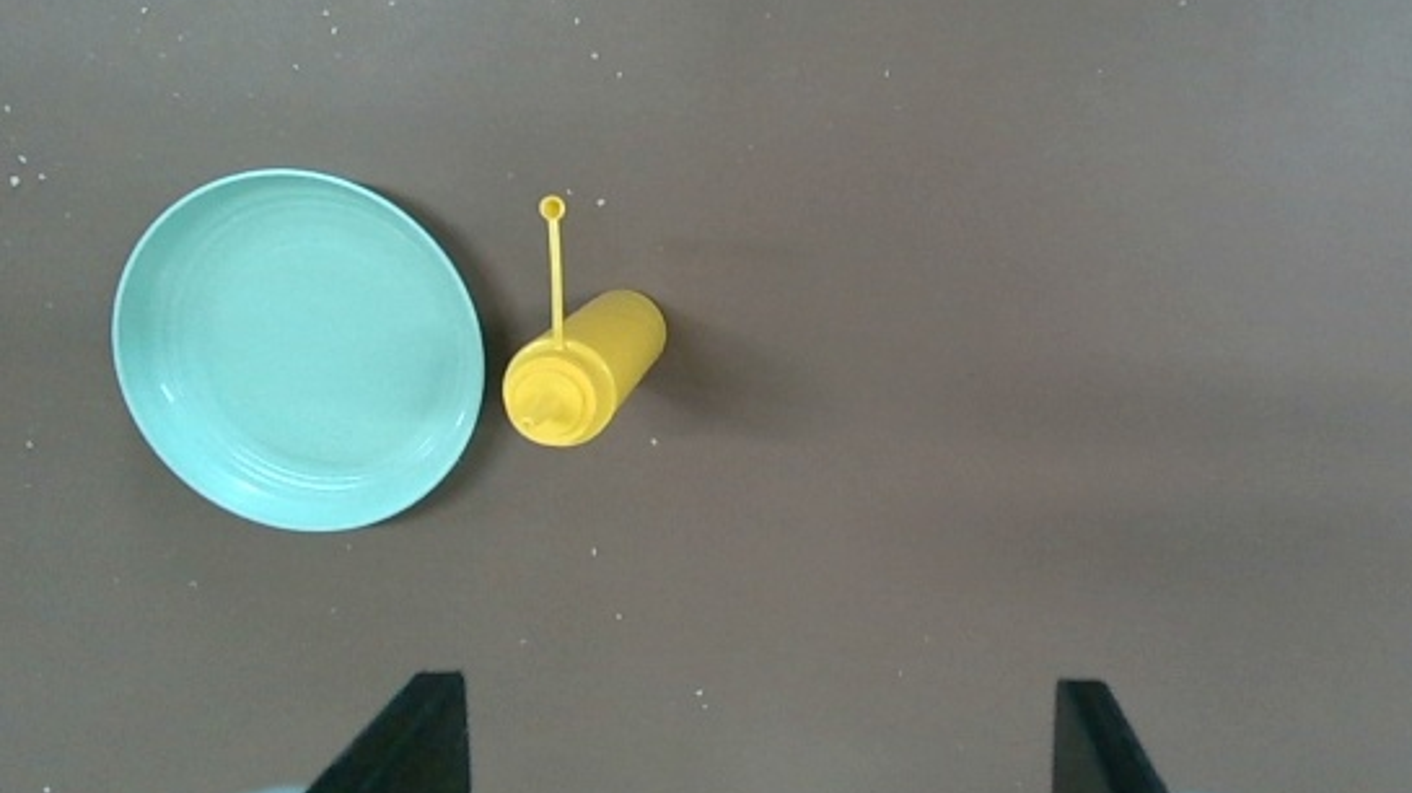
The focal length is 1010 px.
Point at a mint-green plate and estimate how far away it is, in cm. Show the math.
Pixel: (296, 333)
Edges: (162, 215), (433, 486)
Size in the image = √((433 - 162)² + (486 - 215)²) = 383 px
Actual size ≈ 19.8 cm
Distance = focal length · actual size / size in the image = 1010 · 19.8 / 383 = 52.2 cm
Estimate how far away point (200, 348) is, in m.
0.55
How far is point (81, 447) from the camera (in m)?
0.57
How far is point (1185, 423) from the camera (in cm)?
57.1
